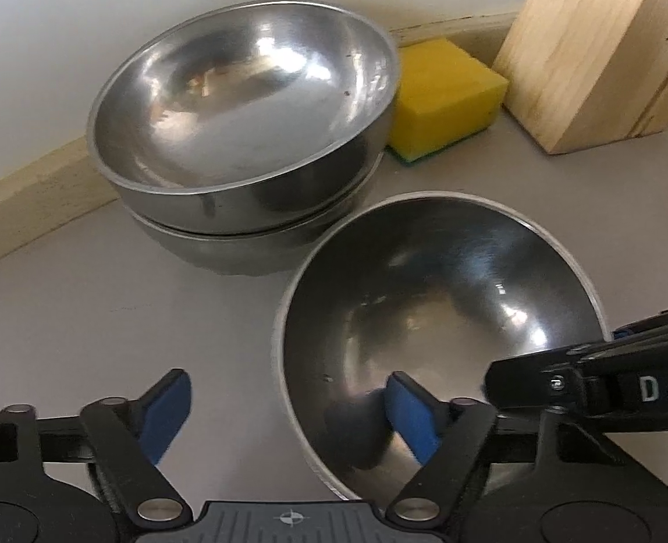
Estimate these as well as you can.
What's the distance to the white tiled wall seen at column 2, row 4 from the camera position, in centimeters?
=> 11.2 centimeters.
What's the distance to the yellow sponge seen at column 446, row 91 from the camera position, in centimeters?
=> 20.3 centimeters.
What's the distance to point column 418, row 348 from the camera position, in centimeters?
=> 15.8 centimeters.
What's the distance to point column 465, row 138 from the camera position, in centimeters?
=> 23.9 centimeters.
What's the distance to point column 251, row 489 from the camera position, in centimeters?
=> 14.8 centimeters.
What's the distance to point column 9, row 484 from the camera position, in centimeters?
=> 5.1 centimeters.
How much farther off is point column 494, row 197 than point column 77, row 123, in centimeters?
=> 3.6 centimeters.
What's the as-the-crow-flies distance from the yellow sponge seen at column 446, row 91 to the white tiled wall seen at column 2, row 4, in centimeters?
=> 21.2 centimeters.
